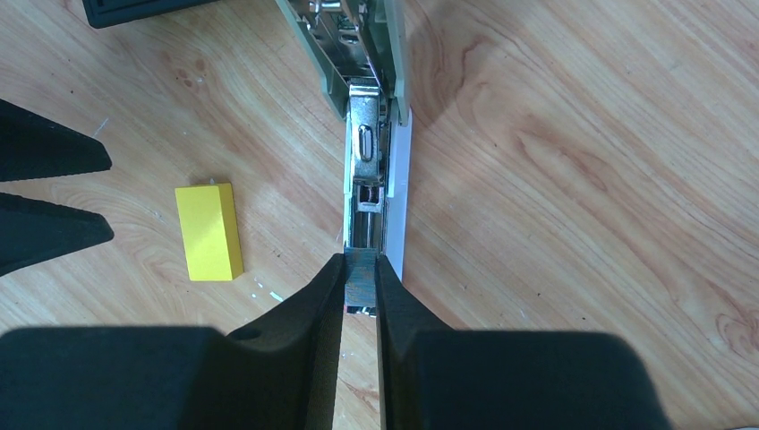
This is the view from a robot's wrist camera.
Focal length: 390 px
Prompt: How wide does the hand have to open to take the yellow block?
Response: 1.1 inches.

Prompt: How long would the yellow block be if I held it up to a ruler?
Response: 2.0 inches.

